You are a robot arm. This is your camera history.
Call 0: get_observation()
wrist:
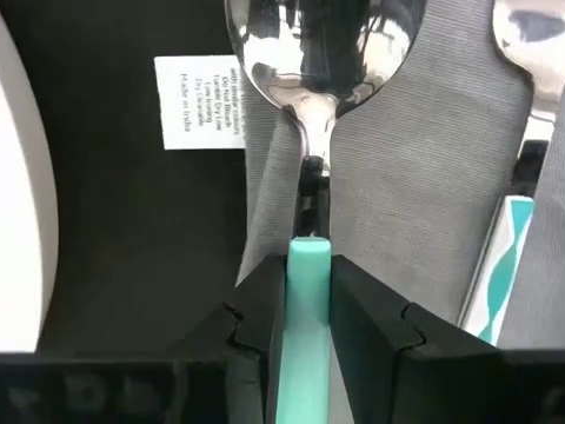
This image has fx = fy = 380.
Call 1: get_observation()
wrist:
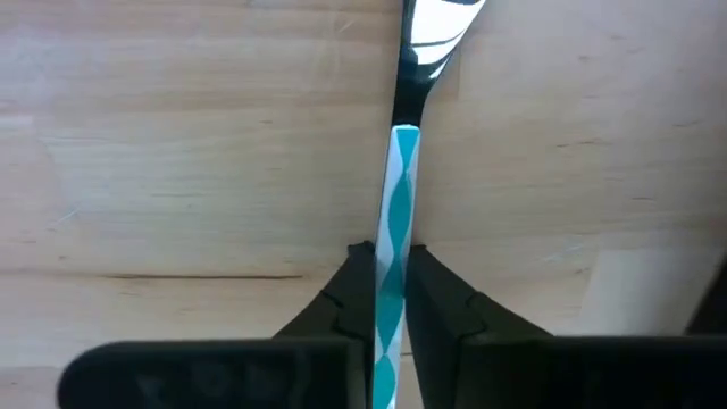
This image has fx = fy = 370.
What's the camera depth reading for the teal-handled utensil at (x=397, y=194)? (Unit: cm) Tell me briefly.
9.1 cm.
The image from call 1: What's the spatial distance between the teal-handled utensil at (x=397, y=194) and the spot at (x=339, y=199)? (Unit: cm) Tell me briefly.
Around 1.7 cm.
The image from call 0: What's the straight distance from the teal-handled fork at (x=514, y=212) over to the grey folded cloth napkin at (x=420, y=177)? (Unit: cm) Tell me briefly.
Somewhere around 2.5 cm.
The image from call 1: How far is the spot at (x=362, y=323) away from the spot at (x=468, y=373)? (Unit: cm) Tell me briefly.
Around 2.0 cm, point to point.
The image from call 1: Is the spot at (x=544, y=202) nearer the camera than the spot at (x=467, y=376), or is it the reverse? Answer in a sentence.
The spot at (x=467, y=376) is closer.
